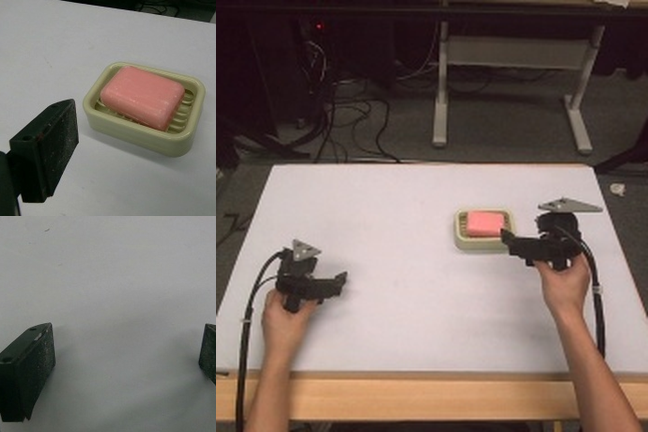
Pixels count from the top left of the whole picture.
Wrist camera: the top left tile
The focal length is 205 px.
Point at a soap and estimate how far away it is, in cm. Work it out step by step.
Position in the image: (143, 97)
Edge pixels: (110, 79), (175, 110)
Apparent size = sqrt((175 - 110)^2 + (110 - 79)^2) = 72 px
True size ≈ 7.6 cm
Depth = focal length * true size / apparent size = 205 * 7.6 / 72 = 21.6 cm
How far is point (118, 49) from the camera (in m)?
0.328
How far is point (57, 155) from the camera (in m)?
0.079
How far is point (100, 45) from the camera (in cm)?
33.8
